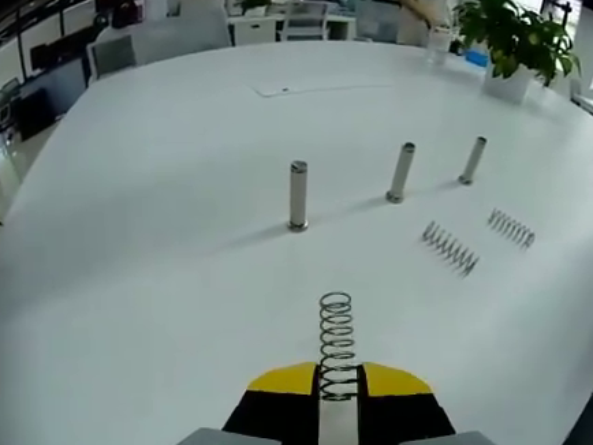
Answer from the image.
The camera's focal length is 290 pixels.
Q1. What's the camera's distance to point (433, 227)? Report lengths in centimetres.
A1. 23.4

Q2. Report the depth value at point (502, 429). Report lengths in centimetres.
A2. 10.7

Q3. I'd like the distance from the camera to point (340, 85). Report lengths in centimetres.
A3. 51.9

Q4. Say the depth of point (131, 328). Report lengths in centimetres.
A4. 16.8

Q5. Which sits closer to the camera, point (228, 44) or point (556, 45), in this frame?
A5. point (556, 45)

